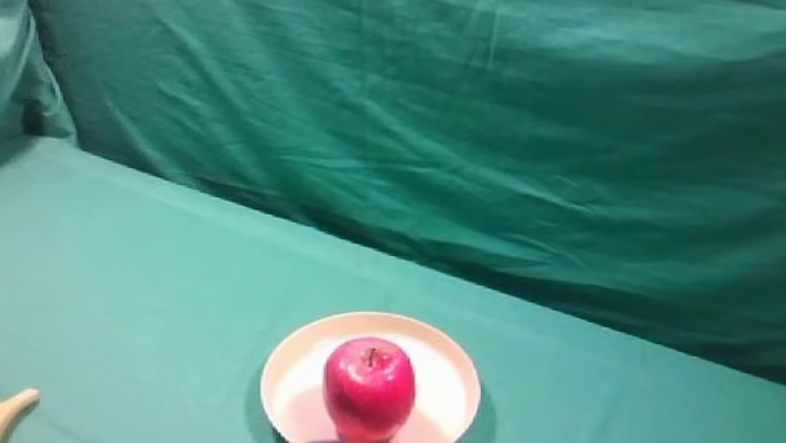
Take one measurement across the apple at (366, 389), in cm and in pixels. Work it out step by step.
True size ≈ 7.3 cm
Endpoints: (322, 389), (415, 389)
Size in pixels = 415 − 322 = 93 px
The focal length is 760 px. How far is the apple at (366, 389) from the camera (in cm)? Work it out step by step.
Distance = focal length × true size ÷ size in pixels = 760 × 7.3 ÷ 93 = 59.7 cm
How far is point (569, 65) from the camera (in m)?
0.656
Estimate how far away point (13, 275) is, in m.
0.811
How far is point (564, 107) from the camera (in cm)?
67.8
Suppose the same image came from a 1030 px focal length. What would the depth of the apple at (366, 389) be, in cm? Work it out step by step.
Distance = focal length × true size ÷ size in pixels = 1030 × 7.3 ÷ 93 = 80.8 cm
